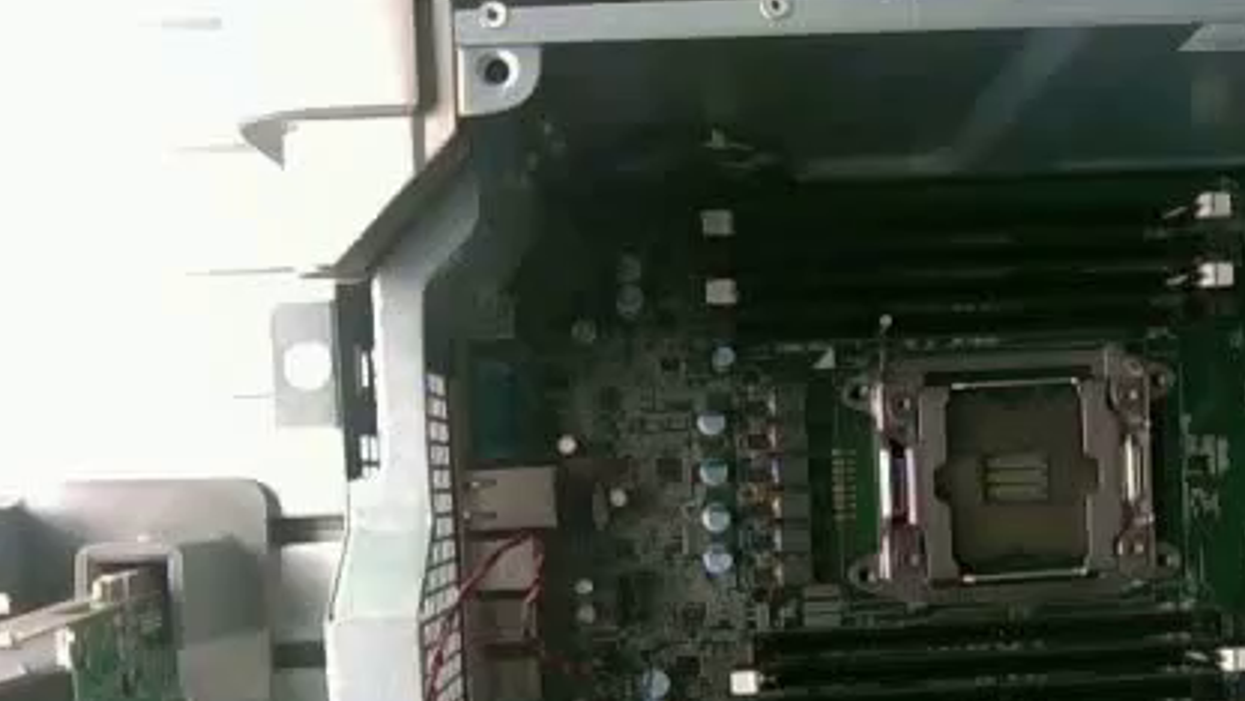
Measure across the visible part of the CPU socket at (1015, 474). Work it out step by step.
Real size: about 8.4 cm
Edges: (878, 479), (1150, 470)
Apparent size = sqrt((1150 - 878)^2 + (479 - 470)^2) = 272 px
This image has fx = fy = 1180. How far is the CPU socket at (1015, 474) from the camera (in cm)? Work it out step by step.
Depth = focal length * real size / apparent size = 1180 * 8.4 / 272 = 36.4 cm
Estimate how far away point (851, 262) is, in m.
0.357
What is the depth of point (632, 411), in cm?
35.8
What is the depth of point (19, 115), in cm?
36.8
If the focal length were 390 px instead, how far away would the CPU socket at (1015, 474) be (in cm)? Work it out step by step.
Depth = focal length * real size / apparent size = 390 * 8.4 / 272 = 12.0 cm
